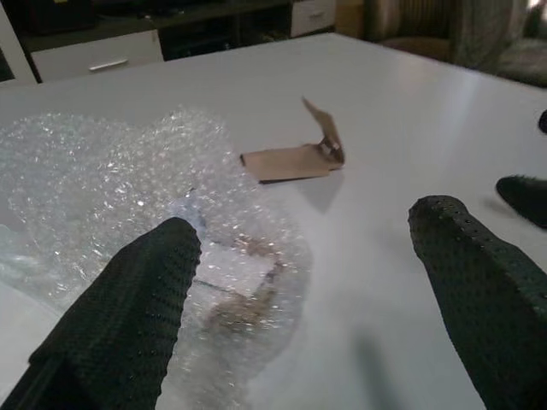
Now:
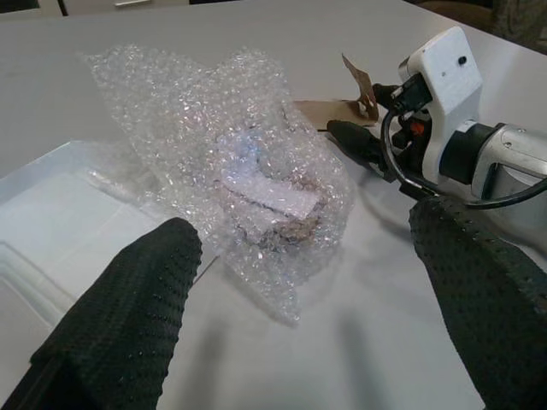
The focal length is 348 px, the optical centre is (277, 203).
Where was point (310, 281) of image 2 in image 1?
[260, 375]
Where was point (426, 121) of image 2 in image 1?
moved
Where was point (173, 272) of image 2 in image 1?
on the gripper
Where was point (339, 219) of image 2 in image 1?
[294, 291]
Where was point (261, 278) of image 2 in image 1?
[196, 380]
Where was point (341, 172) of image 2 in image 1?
[293, 233]
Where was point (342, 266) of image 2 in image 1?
[299, 349]
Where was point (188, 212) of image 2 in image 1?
hidden
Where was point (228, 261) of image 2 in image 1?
hidden
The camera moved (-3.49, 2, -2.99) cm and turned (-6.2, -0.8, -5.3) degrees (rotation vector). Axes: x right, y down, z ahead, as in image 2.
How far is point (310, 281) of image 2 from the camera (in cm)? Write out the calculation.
In image 1: (260, 375)
Lens distortion: small
Corrected for the turn = (260, 375) rotated by (6.2, 0.8, 5.3) degrees = (252, 328)
Shift in x = 252 − 310 = -58 px
Pixels from centre = 252 − 277 = -25 px
Depth = (focal length × move right − pixels from centre × move ahead) ÷ shift = (348 × (-3.49) − (-25) × (-2.99)) ÷ (-58) = (-1214.52 − 74.75) ÷ (-58) = -1289.27 ÷ (-58) = 22.2 cm
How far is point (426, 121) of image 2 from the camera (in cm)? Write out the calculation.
In image 1: it moved, so can't triangulate
Depth by eye ≈ 25.6 cm
